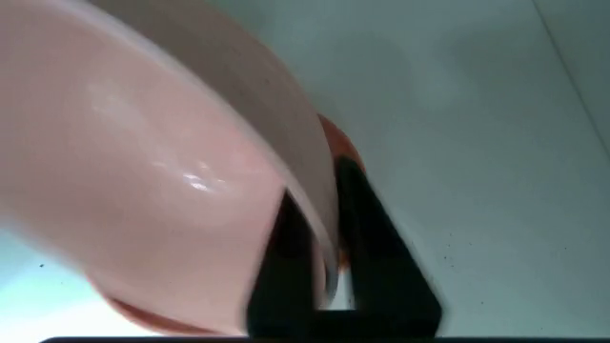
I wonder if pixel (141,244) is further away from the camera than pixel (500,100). No.
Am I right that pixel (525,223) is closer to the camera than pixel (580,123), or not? Yes.
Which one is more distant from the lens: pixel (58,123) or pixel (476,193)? Pixel (476,193).
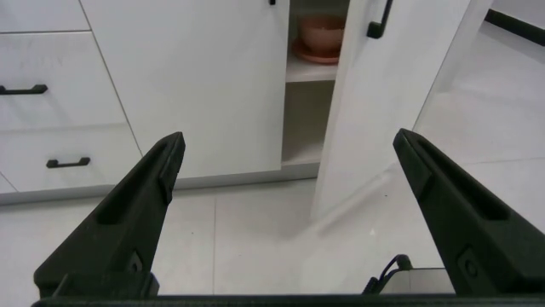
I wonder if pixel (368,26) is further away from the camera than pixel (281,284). No.
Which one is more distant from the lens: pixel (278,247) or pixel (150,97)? Pixel (278,247).
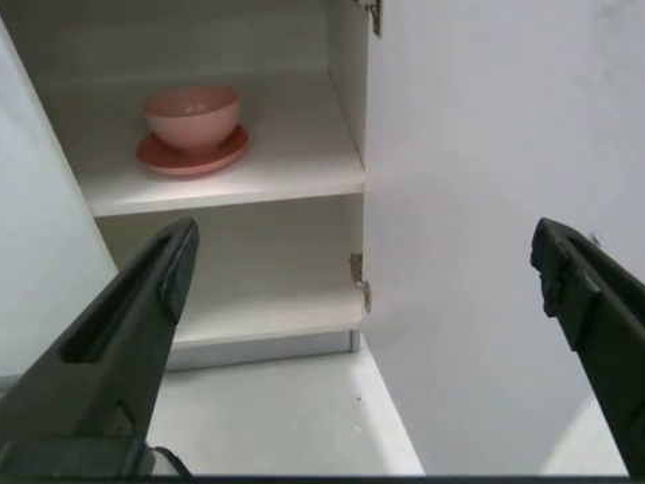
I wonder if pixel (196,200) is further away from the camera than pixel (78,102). No.
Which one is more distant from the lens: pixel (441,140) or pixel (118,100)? Pixel (118,100).
